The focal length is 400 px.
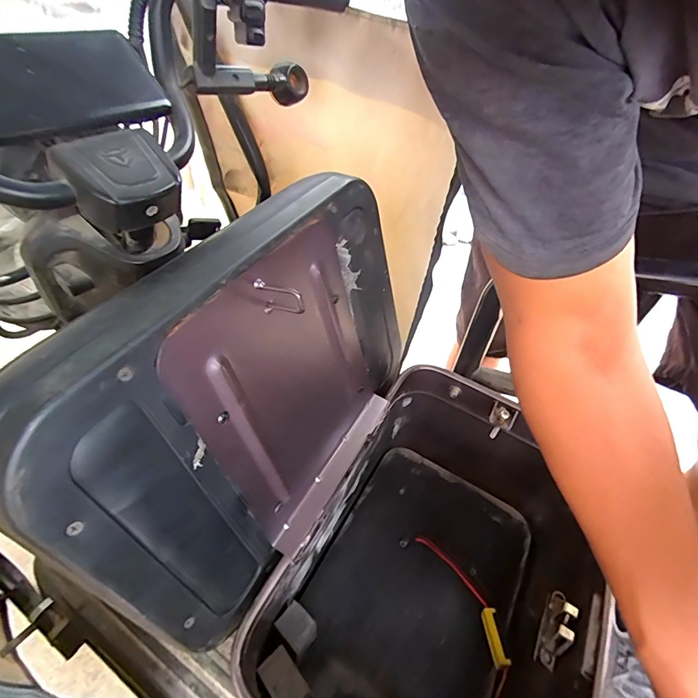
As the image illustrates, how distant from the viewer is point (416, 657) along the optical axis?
0.563 meters

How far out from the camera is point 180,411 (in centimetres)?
29.6

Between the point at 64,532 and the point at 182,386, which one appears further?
the point at 182,386

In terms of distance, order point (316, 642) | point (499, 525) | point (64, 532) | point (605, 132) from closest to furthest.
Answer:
1. point (605, 132)
2. point (64, 532)
3. point (316, 642)
4. point (499, 525)

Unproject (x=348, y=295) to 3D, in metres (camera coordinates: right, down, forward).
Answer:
(0.000, -0.061, 0.439)

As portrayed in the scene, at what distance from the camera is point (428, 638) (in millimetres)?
576

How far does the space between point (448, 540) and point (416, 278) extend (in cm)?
41.0

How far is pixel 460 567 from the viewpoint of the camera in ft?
2.063

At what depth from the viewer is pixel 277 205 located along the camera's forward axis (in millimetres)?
371

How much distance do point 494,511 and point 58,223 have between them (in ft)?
2.304

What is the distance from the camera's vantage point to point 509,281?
267 millimetres

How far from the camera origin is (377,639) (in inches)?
22.54

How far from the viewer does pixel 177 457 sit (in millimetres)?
303

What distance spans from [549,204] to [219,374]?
9.84 inches

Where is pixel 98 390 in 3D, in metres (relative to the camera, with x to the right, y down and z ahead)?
(-0.147, 0.023, 0.244)

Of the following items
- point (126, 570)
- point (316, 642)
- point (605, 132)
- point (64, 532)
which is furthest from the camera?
point (316, 642)

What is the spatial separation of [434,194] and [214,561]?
49.1 cm

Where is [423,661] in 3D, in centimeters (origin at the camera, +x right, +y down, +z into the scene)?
(9.7, 40.1, 56.1)

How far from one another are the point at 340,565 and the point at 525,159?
60.6cm

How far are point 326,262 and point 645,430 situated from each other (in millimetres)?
287

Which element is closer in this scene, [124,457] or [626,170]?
[626,170]

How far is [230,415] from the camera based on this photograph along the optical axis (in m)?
0.332
